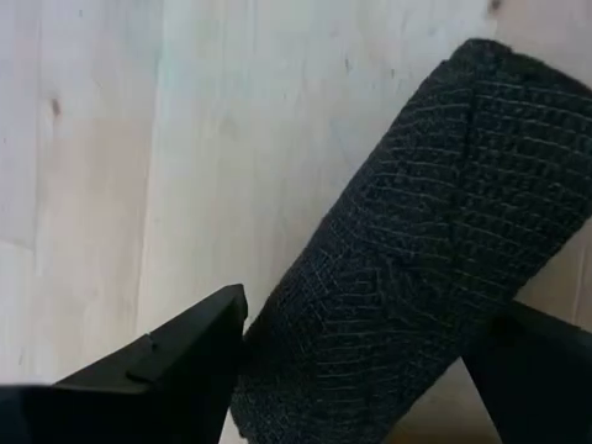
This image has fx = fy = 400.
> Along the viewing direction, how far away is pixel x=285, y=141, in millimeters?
96 mm
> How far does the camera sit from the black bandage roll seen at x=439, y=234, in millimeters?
68 mm
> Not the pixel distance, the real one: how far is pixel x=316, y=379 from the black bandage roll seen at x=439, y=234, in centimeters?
4.0 cm
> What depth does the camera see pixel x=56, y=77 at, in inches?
4.3 in
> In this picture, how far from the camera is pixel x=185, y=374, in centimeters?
6.7 cm
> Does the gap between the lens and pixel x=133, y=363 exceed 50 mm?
yes
